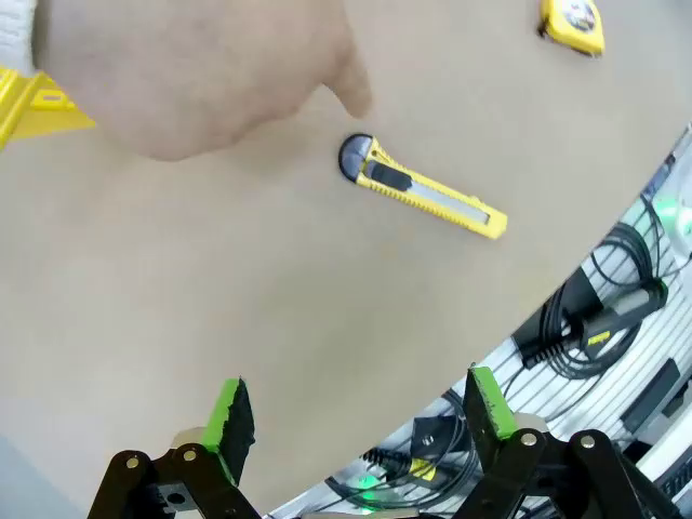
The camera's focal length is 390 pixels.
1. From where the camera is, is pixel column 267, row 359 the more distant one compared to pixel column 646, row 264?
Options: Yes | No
No
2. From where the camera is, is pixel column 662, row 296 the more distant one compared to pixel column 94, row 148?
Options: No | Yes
Yes
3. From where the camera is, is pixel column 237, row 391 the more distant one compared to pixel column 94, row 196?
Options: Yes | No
No
